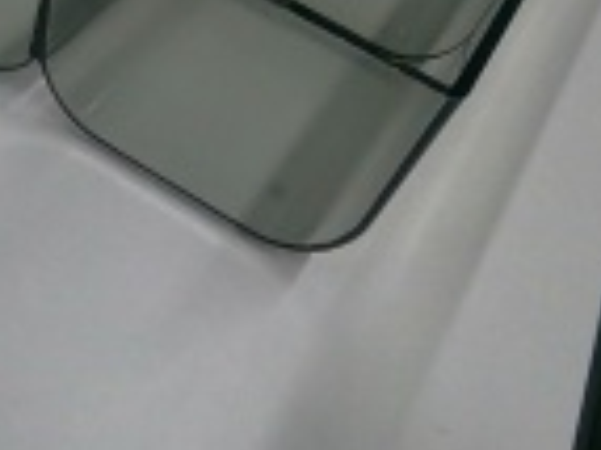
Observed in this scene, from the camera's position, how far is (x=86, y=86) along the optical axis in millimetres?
149

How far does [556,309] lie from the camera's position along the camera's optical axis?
0.176 m

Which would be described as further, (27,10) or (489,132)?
(489,132)

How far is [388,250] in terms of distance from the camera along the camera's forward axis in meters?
0.171

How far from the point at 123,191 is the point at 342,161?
4.1 cm

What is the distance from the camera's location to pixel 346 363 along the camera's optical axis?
0.500 feet

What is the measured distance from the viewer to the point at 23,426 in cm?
12.5

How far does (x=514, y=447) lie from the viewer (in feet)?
0.507

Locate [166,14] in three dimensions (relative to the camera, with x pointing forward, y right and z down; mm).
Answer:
(132, -20, -30)

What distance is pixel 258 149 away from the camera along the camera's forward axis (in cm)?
14.4

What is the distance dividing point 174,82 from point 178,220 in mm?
27

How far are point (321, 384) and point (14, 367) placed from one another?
0.159 ft

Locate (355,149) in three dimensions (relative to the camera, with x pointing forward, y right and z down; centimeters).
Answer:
(13.5, 0.7, -1.1)

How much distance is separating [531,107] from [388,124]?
8.8 cm

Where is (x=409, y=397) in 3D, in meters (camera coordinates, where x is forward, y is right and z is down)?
(0.153, 0.016, 0.028)

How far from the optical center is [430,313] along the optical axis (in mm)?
165

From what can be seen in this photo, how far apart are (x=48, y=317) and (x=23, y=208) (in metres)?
0.021

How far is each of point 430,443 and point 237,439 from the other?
0.031 meters

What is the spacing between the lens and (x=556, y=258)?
0.184 meters
